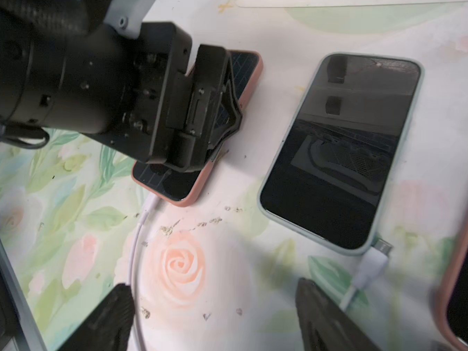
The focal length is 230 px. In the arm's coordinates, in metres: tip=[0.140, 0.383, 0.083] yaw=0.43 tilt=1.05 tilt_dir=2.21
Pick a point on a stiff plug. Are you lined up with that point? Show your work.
Stiff plug: at (152, 206)
Spot straight below the gripper: (247, 299)
Error right in the image: about -0.080 m
Error up in the image: about 0.068 m
Image right, in the arm's axes = (cos(yaw), sin(yaw)) = (cos(0.43), sin(0.43)) = (0.909, 0.417)
Image up, in the arm's axes = (-sin(yaw), cos(yaw)) = (-0.417, 0.909)
Move = error right * image right + error up * image up = -0.080 * (0.909, 0.417) + 0.068 * (-0.417, 0.909) = (-0.101, 0.028) m
New position = tip + move = (0.140, 0.383) + (-0.101, 0.028) = (0.039, 0.411) m
Length of the move = sqrt((-0.101)^2 + 0.028^2) = 0.105 m
Lined up (within 0.02 m)? 0.105 >= 0.02, so no
